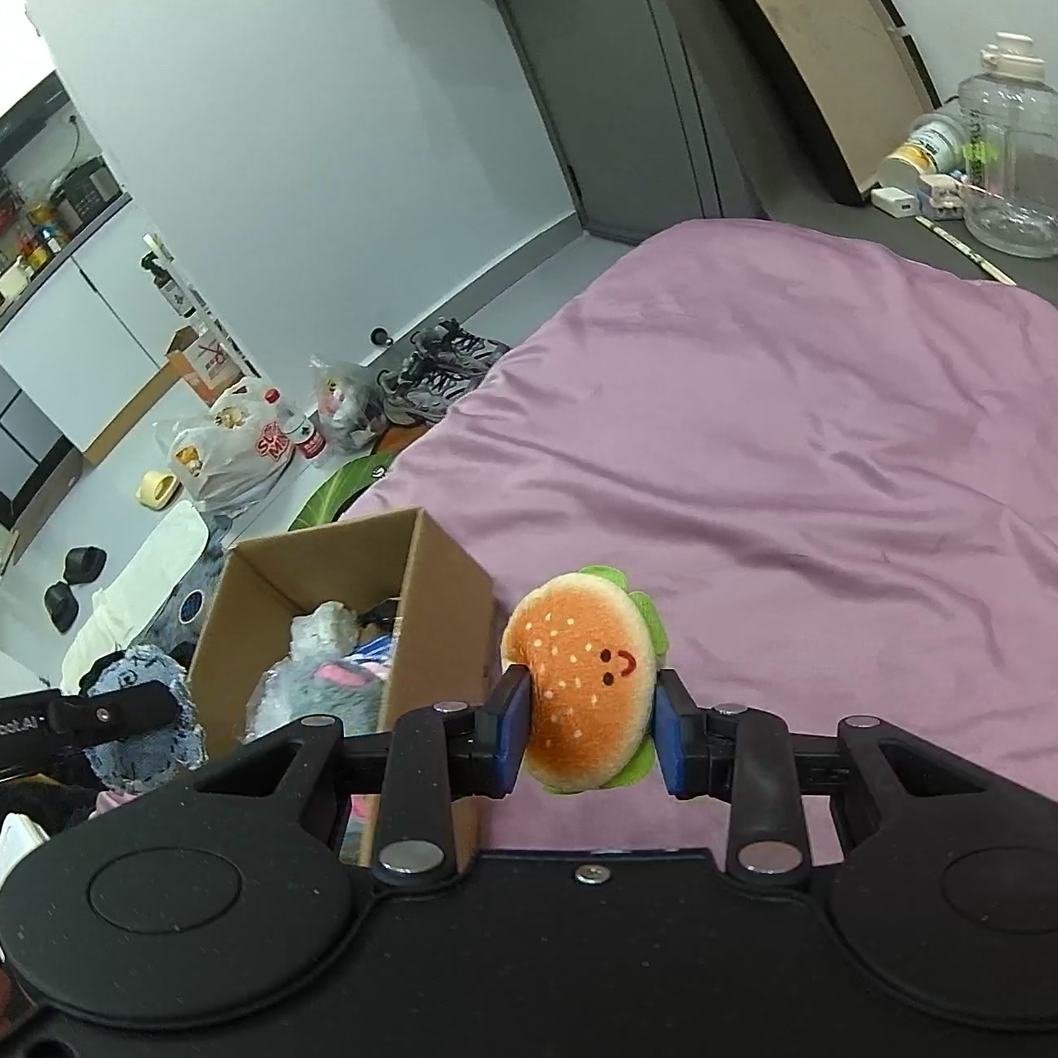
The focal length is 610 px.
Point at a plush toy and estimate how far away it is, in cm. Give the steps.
Position in the image: (590, 642)
Edges: (568, 574), (614, 785)
Size in the image = sqrt((614 - 568)^2 + (785 - 574)^2) = 216 px
True size: about 5.1 cm
Distance from the camera = focal length * true size / size in the image = 610 * 5.1 / 216 = 14.4 cm
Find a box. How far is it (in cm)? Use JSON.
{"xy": [254, 586], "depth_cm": 35.3}
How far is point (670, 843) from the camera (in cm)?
25.7
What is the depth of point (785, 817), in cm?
6.5
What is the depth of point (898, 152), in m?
0.532
